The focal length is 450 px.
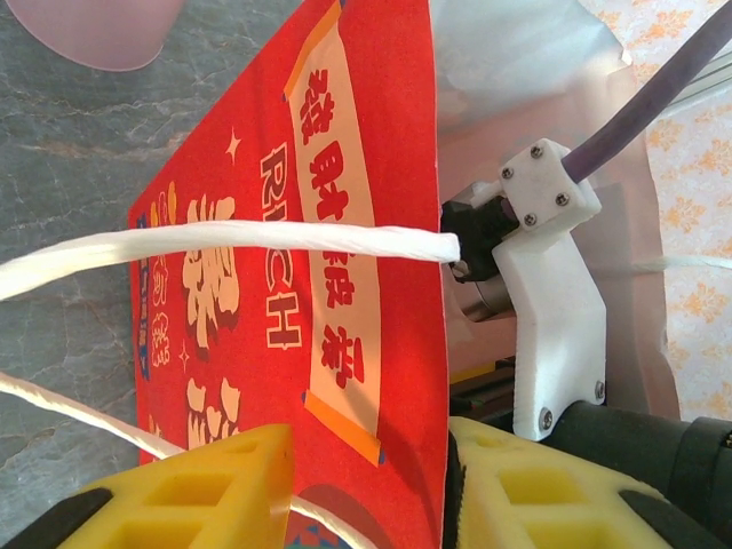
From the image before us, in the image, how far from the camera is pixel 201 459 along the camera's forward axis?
7.4cm

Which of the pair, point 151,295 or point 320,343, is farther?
point 151,295

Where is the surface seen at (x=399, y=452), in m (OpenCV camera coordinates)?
(0.008, 0.035, 0.088)

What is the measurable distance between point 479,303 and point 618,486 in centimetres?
7.8

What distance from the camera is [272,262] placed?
0.438ft

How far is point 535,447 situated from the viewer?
0.246ft

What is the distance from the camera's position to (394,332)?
0.088 m

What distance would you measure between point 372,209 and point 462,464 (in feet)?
0.165

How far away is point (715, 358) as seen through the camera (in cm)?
63.2

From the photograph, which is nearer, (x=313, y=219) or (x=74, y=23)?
(x=313, y=219)

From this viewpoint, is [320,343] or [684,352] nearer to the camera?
[320,343]

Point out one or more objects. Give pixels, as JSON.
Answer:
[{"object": "white rope handle", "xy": [229, 240]}]

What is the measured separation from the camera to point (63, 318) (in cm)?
27.7

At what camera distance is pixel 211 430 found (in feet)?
0.579

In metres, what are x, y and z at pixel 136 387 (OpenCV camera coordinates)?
(-0.144, 0.072, 0.287)

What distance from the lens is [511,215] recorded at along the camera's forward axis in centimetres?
12.9

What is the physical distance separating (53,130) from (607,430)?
0.353 meters

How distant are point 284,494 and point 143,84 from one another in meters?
0.357
